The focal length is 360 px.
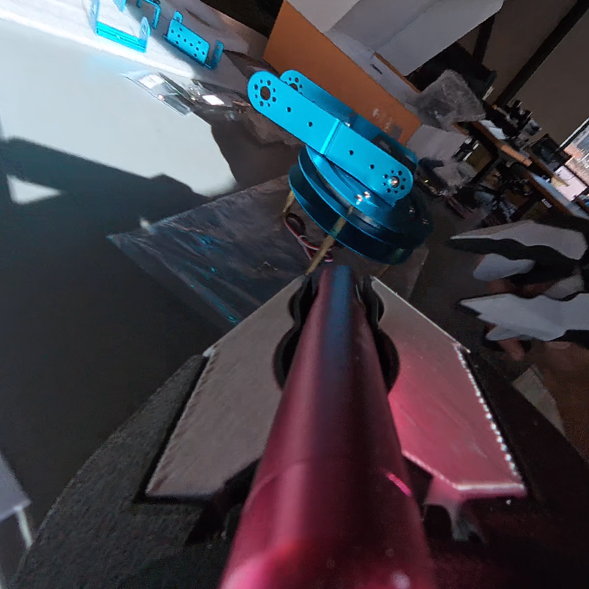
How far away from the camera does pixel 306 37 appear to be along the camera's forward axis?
0.573 m

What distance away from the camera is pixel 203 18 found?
0.577 meters

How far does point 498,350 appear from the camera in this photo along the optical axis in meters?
0.356

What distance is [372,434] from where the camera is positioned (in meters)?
0.055

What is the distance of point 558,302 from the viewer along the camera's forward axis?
0.198m

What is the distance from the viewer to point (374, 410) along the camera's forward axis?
61 millimetres

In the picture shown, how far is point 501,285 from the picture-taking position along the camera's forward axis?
0.276 meters

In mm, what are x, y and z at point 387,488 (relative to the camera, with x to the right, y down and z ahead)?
(13, 27, 47)

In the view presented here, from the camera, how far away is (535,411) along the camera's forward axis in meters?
0.070

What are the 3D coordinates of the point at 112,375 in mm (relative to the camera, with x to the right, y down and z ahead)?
(-79, 37, 174)

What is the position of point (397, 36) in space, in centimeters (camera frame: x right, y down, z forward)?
(22.8, -54.3, 78.1)

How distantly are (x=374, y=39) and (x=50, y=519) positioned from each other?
930 millimetres

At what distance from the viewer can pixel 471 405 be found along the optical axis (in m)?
0.073
